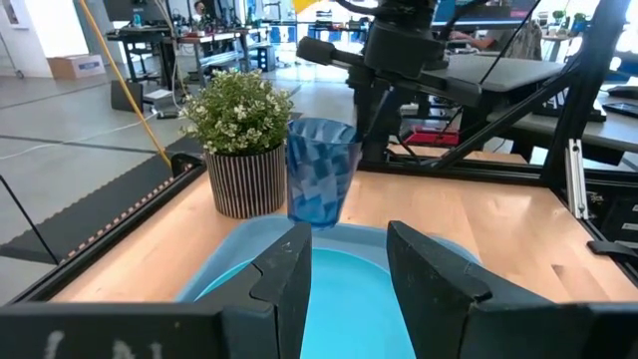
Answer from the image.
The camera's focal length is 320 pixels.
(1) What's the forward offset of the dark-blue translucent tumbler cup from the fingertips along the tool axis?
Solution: Roughly 23 cm ahead of the tips.
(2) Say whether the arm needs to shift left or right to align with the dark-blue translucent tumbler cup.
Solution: Hmm, left.
